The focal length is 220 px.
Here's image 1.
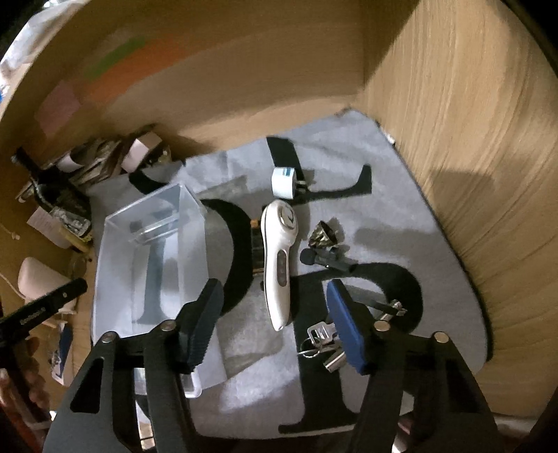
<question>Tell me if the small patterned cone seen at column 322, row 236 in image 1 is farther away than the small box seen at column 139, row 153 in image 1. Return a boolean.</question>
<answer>False</answer>
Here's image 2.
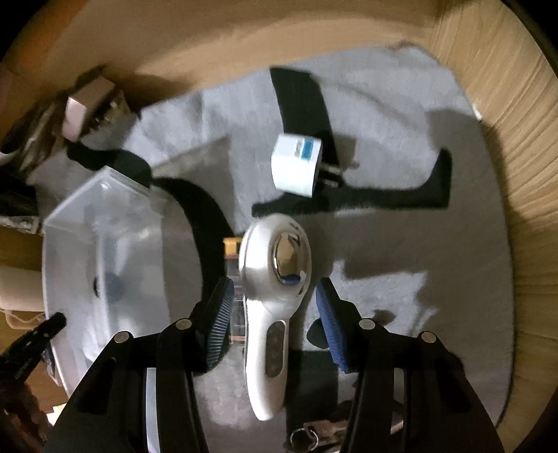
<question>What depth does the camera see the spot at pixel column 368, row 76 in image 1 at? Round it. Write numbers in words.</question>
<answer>Thirty centimetres.</answer>
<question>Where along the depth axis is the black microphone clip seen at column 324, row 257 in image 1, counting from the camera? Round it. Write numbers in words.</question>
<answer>Twenty-four centimetres.</answer>
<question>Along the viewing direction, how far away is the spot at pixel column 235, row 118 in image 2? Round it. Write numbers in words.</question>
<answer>Eighteen centimetres.</answer>
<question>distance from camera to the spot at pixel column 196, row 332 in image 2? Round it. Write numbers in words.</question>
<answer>Seven centimetres.</answer>
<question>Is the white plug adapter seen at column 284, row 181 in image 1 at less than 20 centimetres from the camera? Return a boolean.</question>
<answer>False</answer>
